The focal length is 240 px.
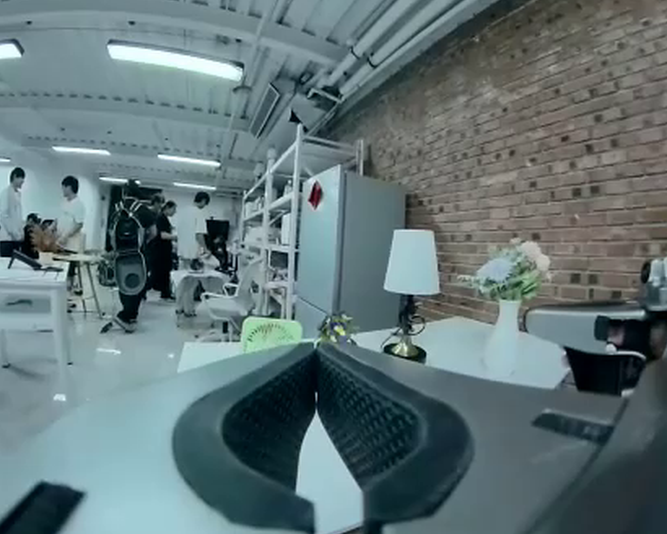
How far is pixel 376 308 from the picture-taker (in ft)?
5.062

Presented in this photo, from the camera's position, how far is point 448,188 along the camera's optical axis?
135.2cm

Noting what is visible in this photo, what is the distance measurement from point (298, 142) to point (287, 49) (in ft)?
2.856

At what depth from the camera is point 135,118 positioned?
2454 millimetres

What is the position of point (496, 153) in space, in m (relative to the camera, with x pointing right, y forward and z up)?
(0.858, 1.065, 0.544)

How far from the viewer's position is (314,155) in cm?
194.6

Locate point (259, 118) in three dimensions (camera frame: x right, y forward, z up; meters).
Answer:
(-0.894, 2.551, 1.803)

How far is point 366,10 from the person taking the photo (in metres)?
1.271

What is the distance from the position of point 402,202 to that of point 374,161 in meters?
0.588

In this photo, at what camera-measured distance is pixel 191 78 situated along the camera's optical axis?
2.018m

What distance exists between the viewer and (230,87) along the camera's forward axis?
88.88 inches

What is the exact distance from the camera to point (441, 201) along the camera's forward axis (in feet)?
4.616

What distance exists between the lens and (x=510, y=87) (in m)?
0.914

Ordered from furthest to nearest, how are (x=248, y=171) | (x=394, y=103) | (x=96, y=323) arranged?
(x=248, y=171), (x=96, y=323), (x=394, y=103)

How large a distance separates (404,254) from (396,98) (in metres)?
1.635

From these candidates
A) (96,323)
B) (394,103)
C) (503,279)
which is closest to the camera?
(503,279)

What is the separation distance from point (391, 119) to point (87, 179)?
5502 mm

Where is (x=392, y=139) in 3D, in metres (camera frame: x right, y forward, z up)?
(0.478, 1.714, 0.969)

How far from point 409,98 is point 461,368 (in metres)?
1.753

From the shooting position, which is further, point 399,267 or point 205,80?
point 205,80

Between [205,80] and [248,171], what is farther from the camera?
[248,171]

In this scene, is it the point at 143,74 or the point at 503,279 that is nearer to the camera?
the point at 503,279

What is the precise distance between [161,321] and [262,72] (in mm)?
3174
